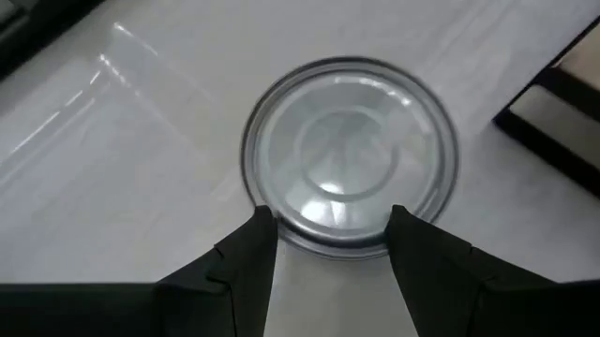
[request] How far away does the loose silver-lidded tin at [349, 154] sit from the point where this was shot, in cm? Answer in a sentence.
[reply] The loose silver-lidded tin at [349, 154] sits 14.1cm from the camera.
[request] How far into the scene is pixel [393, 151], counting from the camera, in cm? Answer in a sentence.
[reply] The distance between the lens and pixel [393, 151] is 13.9cm.
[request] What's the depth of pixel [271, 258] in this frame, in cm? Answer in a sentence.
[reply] Seen from the camera, pixel [271, 258] lies at a depth of 9.2cm.
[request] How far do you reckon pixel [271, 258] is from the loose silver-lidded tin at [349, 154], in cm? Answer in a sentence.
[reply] Pixel [271, 258] and the loose silver-lidded tin at [349, 154] sit about 6.7cm from each other.
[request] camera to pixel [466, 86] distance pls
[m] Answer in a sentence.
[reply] Pixel [466, 86] has a depth from the camera of 0.175m.
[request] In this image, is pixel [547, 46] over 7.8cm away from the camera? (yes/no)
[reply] Yes.
